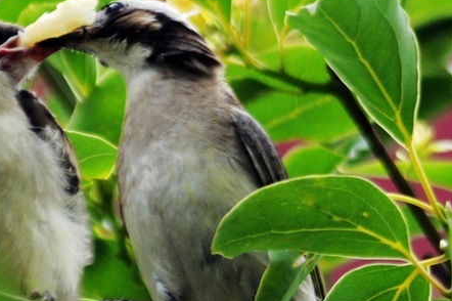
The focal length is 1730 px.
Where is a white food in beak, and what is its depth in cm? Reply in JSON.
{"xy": [60, 20], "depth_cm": 49.5}
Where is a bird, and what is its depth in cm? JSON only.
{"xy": [185, 216], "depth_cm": 53.8}
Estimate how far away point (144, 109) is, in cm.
55.1
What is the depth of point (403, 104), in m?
0.424
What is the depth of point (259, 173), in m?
0.536
